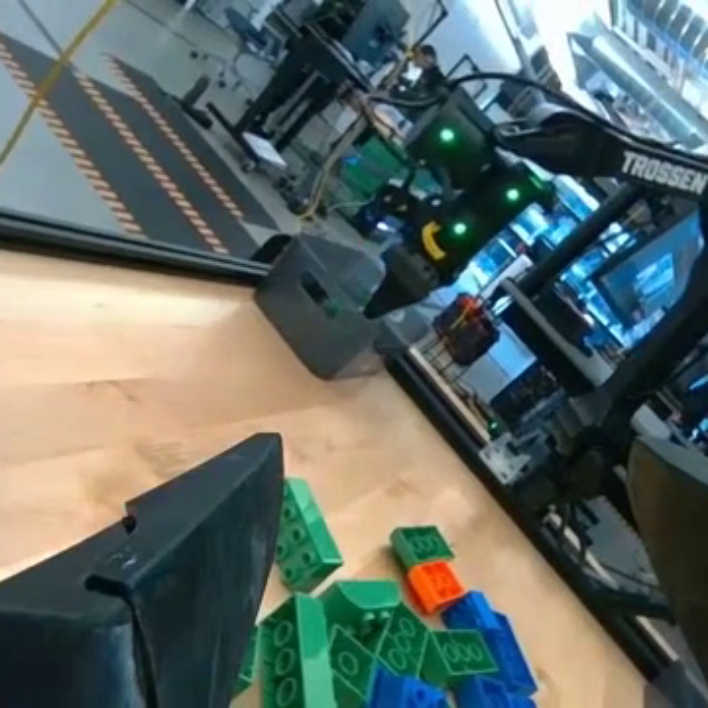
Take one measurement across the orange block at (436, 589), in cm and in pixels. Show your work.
Real size: about 3.5 cm
Edges: (421, 564), (447, 606)
Size in pixels = sqrt((447 - 421)^2 + (606 - 564)^2) = 49 px
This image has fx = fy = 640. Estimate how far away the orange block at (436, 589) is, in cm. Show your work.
Depth = focal length * real size / size in pixels = 640 * 3.5 / 49 = 45.7 cm
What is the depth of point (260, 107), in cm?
451.5
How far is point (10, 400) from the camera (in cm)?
33.2
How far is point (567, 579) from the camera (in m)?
0.76
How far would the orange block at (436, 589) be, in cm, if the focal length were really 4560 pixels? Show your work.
Depth = focal length * real size / size in pixels = 4560 * 3.5 / 49 = 325.7 cm
